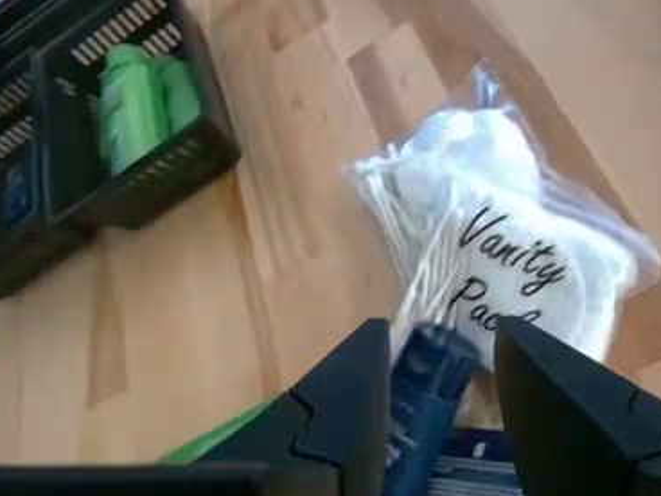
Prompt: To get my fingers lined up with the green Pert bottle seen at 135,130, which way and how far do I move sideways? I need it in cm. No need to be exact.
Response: 16 to the left

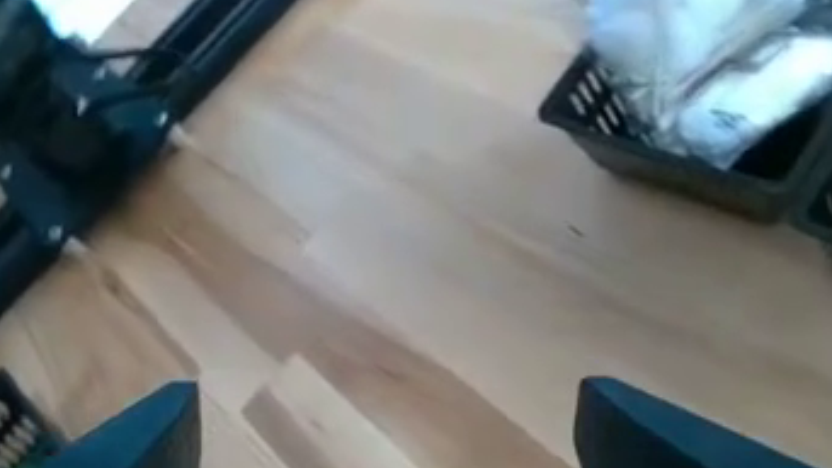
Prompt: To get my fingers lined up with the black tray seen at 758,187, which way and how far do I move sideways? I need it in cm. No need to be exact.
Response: 15 to the right

